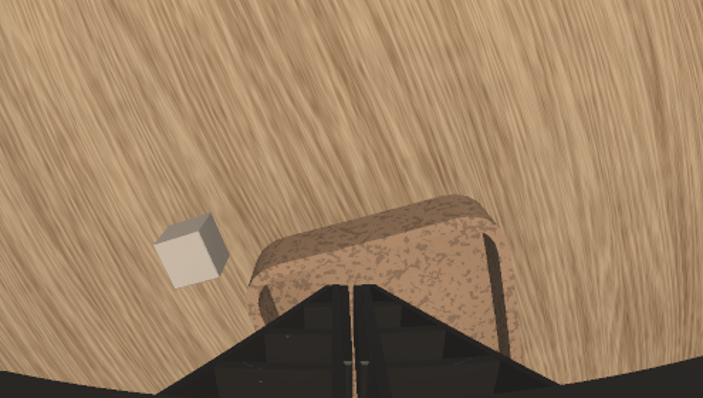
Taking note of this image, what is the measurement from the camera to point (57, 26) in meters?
0.219

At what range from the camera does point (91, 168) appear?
24.8cm

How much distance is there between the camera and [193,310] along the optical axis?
281mm

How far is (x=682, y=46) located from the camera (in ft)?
0.766

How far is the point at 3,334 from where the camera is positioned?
0.945ft

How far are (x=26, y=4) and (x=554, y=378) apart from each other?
42.6 cm

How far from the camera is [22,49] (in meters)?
0.221

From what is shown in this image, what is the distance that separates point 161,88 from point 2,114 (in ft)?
0.371

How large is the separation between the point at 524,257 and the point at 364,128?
12.6 cm

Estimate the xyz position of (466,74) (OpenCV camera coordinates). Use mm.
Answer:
(60, -64, 238)

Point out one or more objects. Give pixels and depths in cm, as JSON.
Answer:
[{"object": "block", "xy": [192, 250], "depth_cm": 23.6}]

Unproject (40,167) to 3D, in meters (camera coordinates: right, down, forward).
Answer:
(-0.189, -0.018, 0.246)

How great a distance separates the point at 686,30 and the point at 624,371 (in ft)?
0.826

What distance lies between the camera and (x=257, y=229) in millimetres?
263

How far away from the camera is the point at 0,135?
0.780ft
